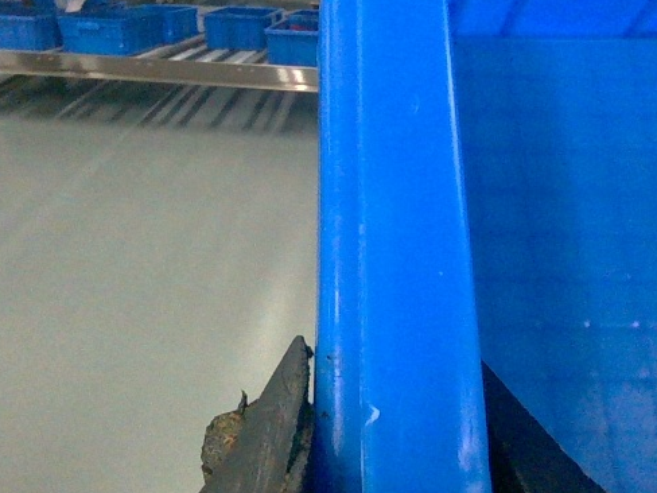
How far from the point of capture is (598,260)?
24.6 cm

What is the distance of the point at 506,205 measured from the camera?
10.04 inches

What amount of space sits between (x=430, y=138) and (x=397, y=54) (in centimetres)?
1.6

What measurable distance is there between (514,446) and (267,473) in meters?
0.033

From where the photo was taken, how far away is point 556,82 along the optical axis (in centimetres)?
27.5

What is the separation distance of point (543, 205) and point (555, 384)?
0.082 m

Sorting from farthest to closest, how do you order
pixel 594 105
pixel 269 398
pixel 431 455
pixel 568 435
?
pixel 594 105
pixel 568 435
pixel 269 398
pixel 431 455

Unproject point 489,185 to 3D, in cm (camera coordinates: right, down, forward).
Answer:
(7.6, -2.9, 25.8)

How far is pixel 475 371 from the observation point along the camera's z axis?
0.233 ft

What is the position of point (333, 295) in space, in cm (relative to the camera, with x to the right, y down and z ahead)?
(0.1, 0.7, 8.3)

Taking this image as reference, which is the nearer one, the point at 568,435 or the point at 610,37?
the point at 568,435

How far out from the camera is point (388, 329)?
7.2 centimetres

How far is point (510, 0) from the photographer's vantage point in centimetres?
26.2

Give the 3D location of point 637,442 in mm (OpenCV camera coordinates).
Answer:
(123, 78, 217)

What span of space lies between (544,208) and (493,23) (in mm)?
101

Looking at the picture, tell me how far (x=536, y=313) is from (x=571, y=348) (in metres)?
0.020

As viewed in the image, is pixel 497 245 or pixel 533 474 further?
pixel 497 245

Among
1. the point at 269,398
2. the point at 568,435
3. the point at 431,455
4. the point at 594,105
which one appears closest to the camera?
the point at 431,455

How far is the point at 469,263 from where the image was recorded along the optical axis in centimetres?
7.5

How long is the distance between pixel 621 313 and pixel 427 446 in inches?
8.07

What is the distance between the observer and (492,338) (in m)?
0.232

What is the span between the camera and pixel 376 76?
0.085m
